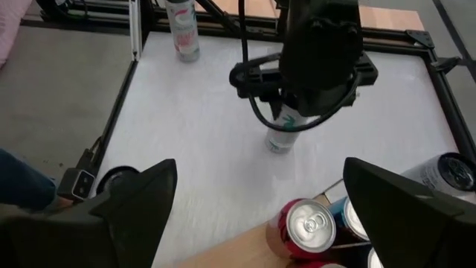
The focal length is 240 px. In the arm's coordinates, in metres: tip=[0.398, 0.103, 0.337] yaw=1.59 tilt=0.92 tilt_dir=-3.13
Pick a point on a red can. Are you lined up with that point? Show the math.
Red can: pixel (301, 227)
Spot straight below the gripper: (242, 250)
Gap right in the picture ≈ 0.061 m
Gap up in the picture ≈ 0.010 m
Picture right, in the arm's axes = (cos(yaw), sin(yaw)) = (cos(1.59), sin(1.59)) = (-0.019, 1.000)
Picture up, in the arm's axes = (-sin(yaw), cos(yaw)) = (-1.000, -0.019)
Move = gap right × picture right + gap up × picture up = 0.061 × (-0.019, 1.000) + 0.010 × (-1.000, -0.019) = (-0.011, 0.061) m
New position = tip + move = (0.398, 0.103) + (-0.011, 0.061) = (0.387, 0.164) m
Distance to move = √((-0.011)² + 0.061²) = 0.062 m
Lined up (within 0.02 m)? 0.062 ≥ 0.02, so no
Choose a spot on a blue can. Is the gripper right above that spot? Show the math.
Blue can: pixel (351, 234)
Spot straight below the gripper: (242, 250)
Gap right in the picture ≈ 0.112 m
Gap up in the picture ≈ 0.002 m
Picture right, in the arm's axes = (cos(yaw), sin(yaw)) = (cos(1.59), sin(1.59)) = (-0.019, 1.000)
Picture up, in the arm's axes = (-sin(yaw), cos(yaw)) = (-1.000, -0.019)
Move = gap right × picture right + gap up × picture up = 0.112 × (-0.019, 1.000) + 0.002 × (-1.000, -0.019) = (-0.004, 0.112) m
New position = tip + move = (0.398, 0.103) + (-0.004, 0.112) = (0.394, 0.215) m
Distance to move = √((-0.004)² + 0.112²) = 0.112 m
Lined up (within 0.02 m)? 0.112 ≥ 0.02, so no
